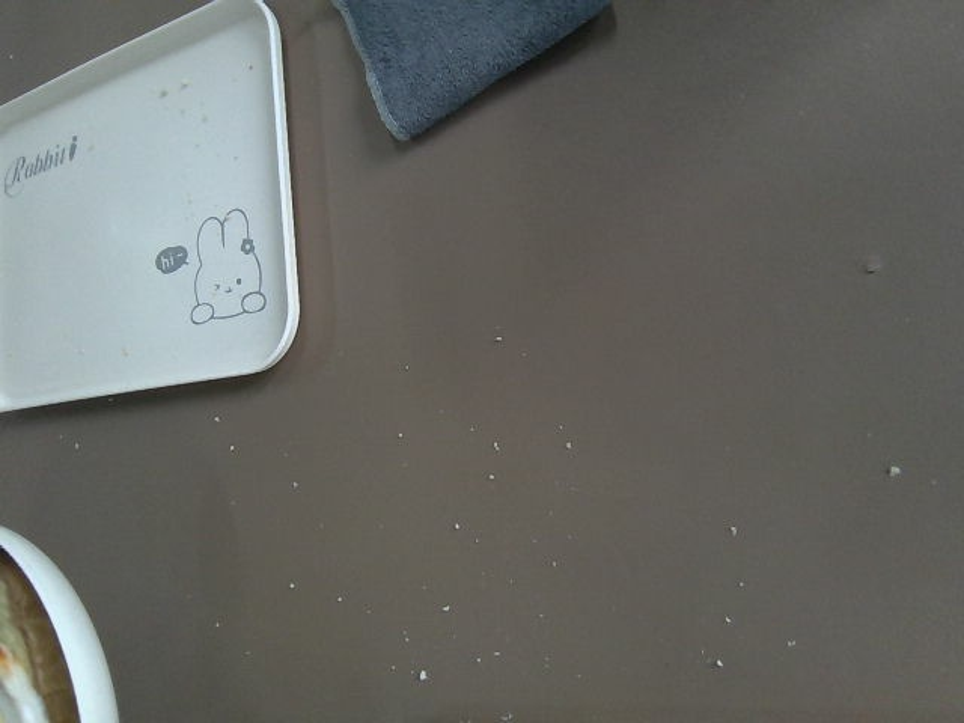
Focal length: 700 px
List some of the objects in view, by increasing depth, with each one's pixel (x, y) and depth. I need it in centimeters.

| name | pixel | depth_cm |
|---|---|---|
| blue gray cloth | [424, 61] | 34.4 |
| white rabbit tray | [146, 220] | 44.5 |

